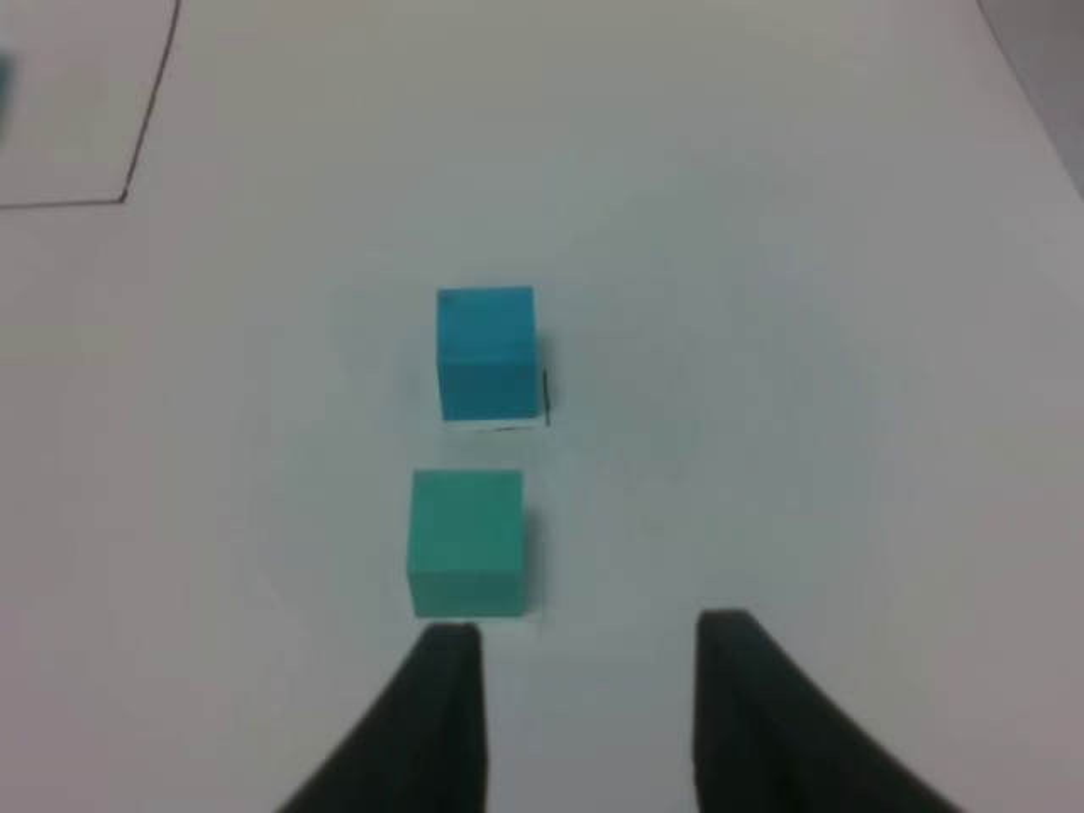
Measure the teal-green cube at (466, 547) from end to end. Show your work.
True span ≈ 5.4 cm
Edges: (466, 471), (466, 617)
Apparent span = 617 - 471 = 146 px
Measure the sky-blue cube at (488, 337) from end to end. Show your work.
True span ≈ 5.6 cm
Edges: (487, 289), (491, 421)
Apparent span = sqrt((491 - 487)^2 + (421 - 289)^2) = 132 px
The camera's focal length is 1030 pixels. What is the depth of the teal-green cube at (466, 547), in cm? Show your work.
Distance from the camera = focal length * true span / apparent span = 1030 * 5.4 / 146 = 38.1 cm
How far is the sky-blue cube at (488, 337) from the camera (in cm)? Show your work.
Distance from the camera = focal length * true span / apparent span = 1030 * 5.6 / 132 = 43.7 cm
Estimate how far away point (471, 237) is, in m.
0.510
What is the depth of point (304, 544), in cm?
40.2
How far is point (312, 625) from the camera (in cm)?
38.2
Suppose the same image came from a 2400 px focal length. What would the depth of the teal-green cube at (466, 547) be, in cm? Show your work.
Distance from the camera = focal length * true span / apparent span = 2400 * 5.4 / 146 = 88.8 cm
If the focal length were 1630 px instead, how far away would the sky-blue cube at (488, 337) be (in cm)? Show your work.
Distance from the camera = focal length * true span / apparent span = 1630 * 5.6 / 132 = 69.2 cm
